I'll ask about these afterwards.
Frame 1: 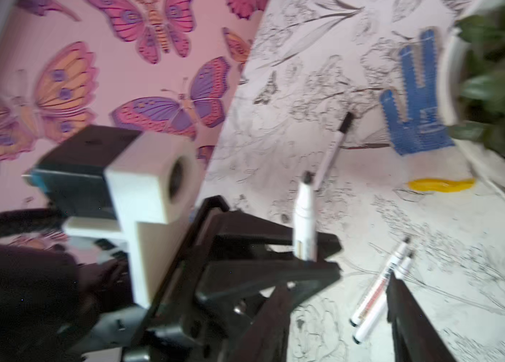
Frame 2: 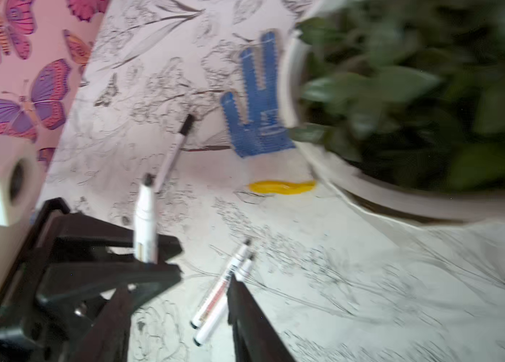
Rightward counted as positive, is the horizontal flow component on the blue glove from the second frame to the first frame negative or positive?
positive
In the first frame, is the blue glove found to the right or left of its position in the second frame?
right
